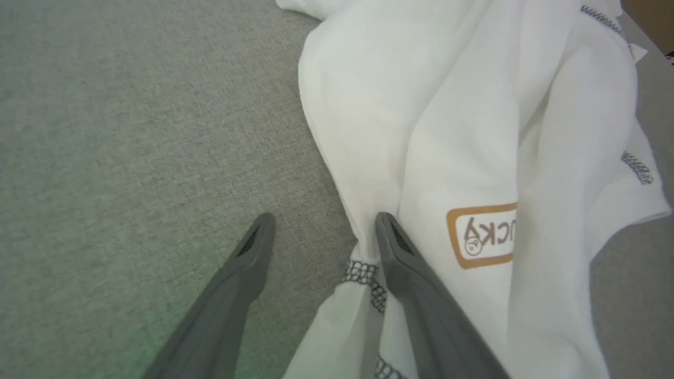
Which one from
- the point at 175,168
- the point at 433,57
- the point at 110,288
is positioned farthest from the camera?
the point at 433,57

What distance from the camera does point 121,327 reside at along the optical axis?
0.279 feet

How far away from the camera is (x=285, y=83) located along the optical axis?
0.14 metres

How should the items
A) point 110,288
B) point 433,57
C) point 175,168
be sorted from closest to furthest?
point 110,288 → point 175,168 → point 433,57

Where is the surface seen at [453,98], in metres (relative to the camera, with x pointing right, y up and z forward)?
(0.054, 0.039, 0.117)

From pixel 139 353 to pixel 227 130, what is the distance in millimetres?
92

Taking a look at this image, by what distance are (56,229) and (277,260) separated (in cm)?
8.2

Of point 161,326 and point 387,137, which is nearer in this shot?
point 161,326

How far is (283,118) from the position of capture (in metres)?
0.13

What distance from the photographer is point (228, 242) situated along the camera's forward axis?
102 millimetres

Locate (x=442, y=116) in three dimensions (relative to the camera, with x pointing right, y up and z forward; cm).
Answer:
(4.8, 3.1, 11.6)

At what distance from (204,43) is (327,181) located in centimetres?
10.5

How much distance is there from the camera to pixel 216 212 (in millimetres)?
106

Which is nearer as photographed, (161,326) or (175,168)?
(161,326)

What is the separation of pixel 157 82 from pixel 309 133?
0.258ft

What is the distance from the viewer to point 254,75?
0.14 m

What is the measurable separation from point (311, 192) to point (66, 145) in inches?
4.12

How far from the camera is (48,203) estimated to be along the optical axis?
9.3cm

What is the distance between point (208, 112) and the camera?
0.405ft

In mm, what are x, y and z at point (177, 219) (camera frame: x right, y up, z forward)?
(-62, -14, 101)

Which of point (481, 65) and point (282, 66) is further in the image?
point (282, 66)

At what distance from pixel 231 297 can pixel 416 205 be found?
7.5 cm

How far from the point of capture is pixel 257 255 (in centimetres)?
8.1
